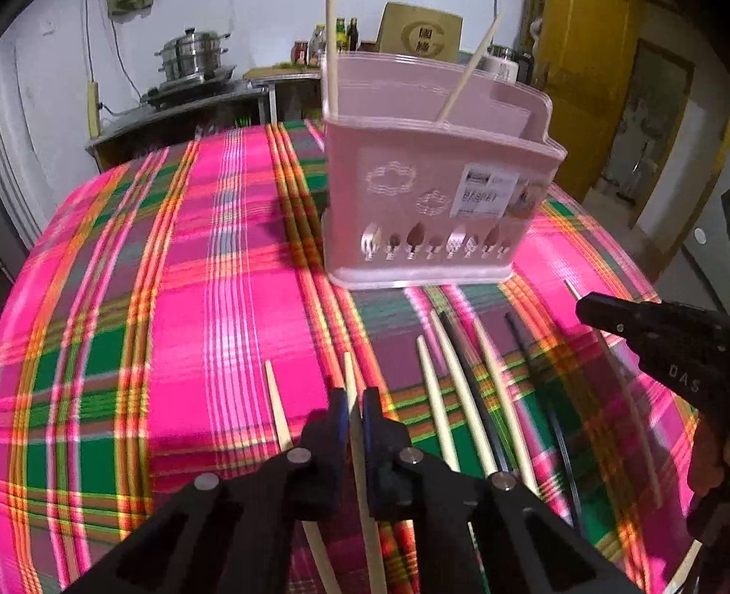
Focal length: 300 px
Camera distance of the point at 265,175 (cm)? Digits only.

29.6

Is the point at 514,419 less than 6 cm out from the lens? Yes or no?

no

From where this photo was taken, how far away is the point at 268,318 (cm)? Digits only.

17.4

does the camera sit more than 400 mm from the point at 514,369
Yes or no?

no

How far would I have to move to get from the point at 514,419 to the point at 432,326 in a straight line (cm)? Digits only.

7.5

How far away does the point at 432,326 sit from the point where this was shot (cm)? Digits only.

18.0

